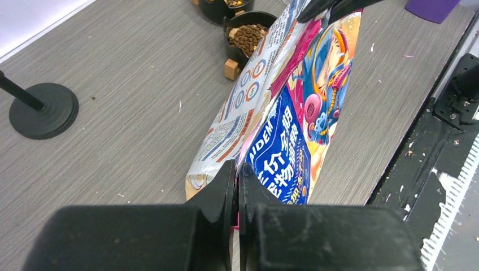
[request] How far off are the gripper fingertips from the kibble near (245, 36)? Answer in millimetres.
[reply] 407
[request] How far off are the gripper fingertips from the black bowl near (252, 17)? Answer in millimetres.
[reply] 442
